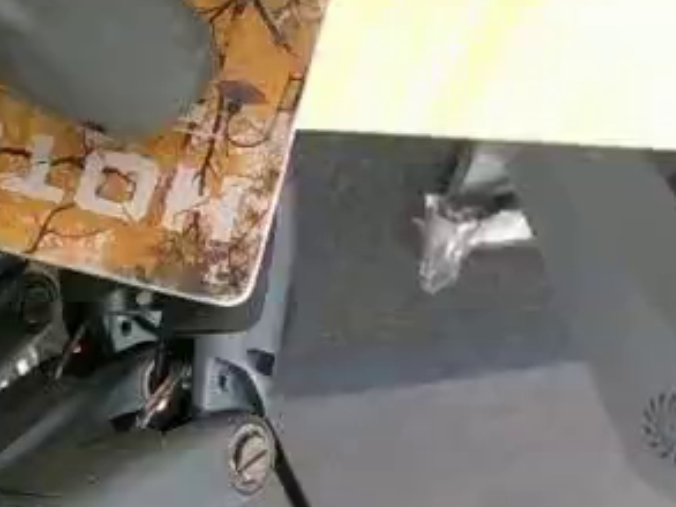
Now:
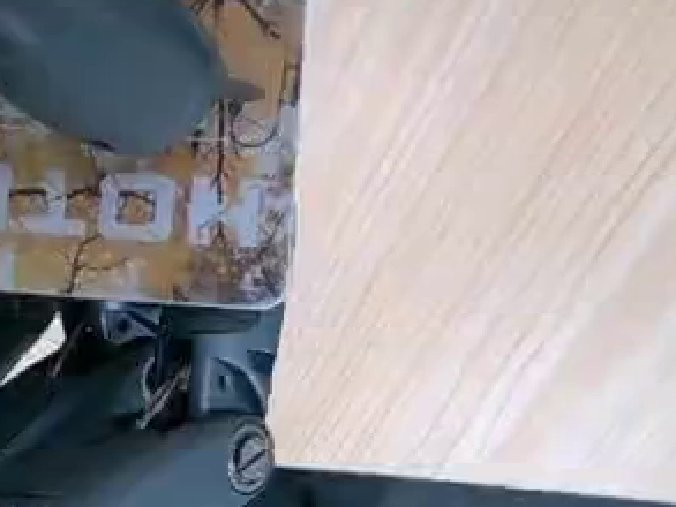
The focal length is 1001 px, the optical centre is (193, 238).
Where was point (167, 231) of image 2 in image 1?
moved
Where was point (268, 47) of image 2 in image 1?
moved
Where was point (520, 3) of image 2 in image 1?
out of view
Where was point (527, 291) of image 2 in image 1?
out of view
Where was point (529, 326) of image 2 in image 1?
out of view
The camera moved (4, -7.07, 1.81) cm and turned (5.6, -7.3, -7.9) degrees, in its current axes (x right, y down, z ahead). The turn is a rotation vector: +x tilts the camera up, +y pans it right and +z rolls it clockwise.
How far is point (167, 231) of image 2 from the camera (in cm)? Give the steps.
Match in image 1: it moved, so can't triangulate
Depth by eye ≈ 11.8 cm
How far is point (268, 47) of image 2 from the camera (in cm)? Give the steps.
Match in image 1: it moved, so can't triangulate
Depth by eye ≈ 12.1 cm
